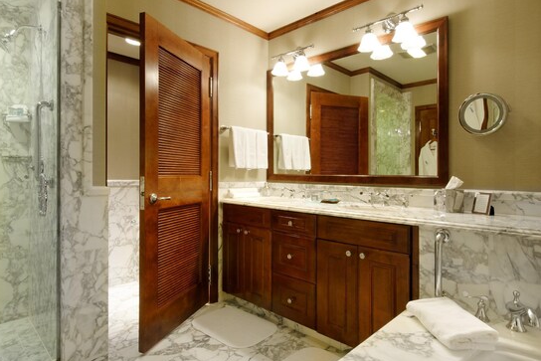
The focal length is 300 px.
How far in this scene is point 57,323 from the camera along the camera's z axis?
165 centimetres

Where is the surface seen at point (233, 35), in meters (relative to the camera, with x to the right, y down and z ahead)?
(-0.34, -1.35, 2.77)

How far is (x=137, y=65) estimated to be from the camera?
319 cm

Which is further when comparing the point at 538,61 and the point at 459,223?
the point at 538,61

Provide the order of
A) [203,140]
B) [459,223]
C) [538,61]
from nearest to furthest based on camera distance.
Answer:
[459,223] < [538,61] < [203,140]

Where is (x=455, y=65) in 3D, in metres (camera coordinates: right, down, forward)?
(1.19, -0.74, 1.90)

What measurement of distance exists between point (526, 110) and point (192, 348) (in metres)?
2.42

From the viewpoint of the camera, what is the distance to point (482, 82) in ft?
5.88

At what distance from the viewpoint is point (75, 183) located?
168 cm

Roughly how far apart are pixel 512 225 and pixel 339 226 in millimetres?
813

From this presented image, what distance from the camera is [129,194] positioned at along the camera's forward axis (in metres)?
2.94

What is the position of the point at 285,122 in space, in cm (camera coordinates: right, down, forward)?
(15, -55, 287)

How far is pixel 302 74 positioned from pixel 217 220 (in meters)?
1.52

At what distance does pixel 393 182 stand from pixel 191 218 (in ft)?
5.00

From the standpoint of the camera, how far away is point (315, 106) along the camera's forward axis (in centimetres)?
263

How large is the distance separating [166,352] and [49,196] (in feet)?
3.84

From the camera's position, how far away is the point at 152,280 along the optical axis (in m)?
1.86

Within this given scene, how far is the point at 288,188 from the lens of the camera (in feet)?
9.28

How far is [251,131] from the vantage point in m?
2.75

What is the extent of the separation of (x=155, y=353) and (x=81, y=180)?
1131 millimetres

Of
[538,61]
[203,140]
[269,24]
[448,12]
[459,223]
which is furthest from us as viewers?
[269,24]

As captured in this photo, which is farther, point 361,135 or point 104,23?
point 361,135
